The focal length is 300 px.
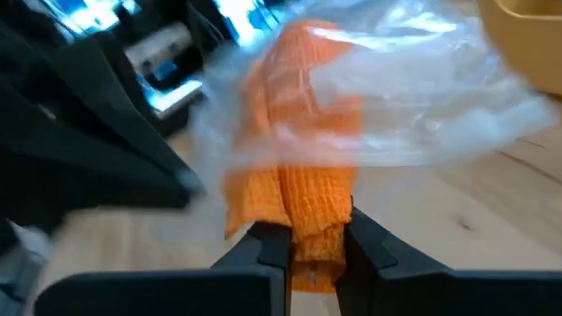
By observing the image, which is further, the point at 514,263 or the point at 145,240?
the point at 145,240

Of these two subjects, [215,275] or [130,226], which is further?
[130,226]

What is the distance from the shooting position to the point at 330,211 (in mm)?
82

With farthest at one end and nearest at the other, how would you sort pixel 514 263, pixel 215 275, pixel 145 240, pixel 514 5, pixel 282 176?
pixel 145 240 → pixel 514 5 → pixel 514 263 → pixel 282 176 → pixel 215 275

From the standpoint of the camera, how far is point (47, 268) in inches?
16.02

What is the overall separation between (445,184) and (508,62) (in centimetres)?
12.0

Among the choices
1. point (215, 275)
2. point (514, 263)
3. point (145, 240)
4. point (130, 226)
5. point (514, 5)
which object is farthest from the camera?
point (130, 226)

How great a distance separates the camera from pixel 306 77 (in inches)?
4.15

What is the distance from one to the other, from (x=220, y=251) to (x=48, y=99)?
21.3cm

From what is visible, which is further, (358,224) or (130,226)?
(130,226)

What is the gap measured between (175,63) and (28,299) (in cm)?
39.6

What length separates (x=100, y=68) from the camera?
0.117 meters

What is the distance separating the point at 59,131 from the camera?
100 mm

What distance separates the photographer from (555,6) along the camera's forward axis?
10.18 inches

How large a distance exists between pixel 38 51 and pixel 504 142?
0.298 m

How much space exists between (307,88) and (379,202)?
17.4 centimetres

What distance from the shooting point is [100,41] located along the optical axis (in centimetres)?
12.4

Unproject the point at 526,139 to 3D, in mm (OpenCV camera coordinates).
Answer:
(190, -14, 231)

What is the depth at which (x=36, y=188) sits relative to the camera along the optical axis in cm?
10.6

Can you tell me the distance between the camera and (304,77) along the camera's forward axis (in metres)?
0.105

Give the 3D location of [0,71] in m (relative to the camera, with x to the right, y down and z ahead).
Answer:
(-0.098, -0.030, 0.106)

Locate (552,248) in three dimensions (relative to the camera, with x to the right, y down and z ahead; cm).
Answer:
(15.9, 5.3, 17.5)

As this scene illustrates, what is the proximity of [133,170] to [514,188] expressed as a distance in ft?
0.785
